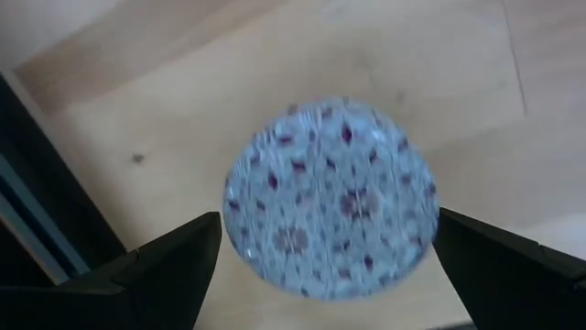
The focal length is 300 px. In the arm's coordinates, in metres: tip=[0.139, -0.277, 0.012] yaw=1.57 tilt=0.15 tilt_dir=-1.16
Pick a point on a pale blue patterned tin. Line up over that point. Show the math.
Pale blue patterned tin: at (330, 198)
Going straight down, the gripper lands at: (322, 220)
Gap right in the image ≈ 0.002 m
Gap up in the image ≈ 0.018 m
Image right, in the arm's axes = (cos(yaw), sin(yaw)) = (cos(1.57), sin(1.57)) = (0.001, 1.000)
Image up, in the arm's axes = (-sin(yaw), cos(yaw)) = (-1.000, 0.001)
Move = gap right × image right + gap up × image up = 0.002 × (0.001, 1.000) + 0.018 × (-1.000, 0.001) = (-0.018, 0.002) m
Target = tip + move = (0.139, -0.277) + (-0.018, 0.002) = (0.121, -0.275) m
Length of the move = √((-0.018)² + 0.002²) = 0.018 m
Lined up before the move (within 0.02 m)? 0.018 < 0.02, so yes
